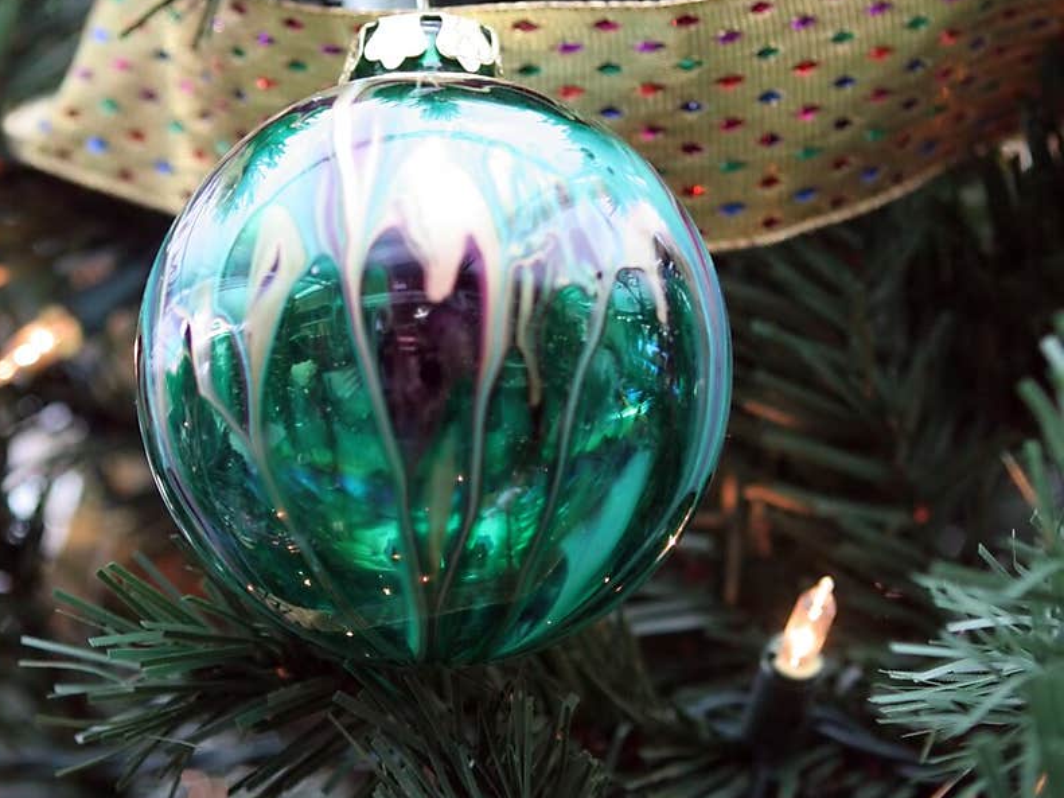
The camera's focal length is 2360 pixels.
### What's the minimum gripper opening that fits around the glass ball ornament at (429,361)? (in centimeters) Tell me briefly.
Maybe 7.0cm.

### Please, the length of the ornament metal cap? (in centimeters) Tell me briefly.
It's about 1.9cm long.

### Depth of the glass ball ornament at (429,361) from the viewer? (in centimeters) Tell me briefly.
Approximately 27.3cm.

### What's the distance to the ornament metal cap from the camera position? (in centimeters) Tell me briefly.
That's 30.2cm.

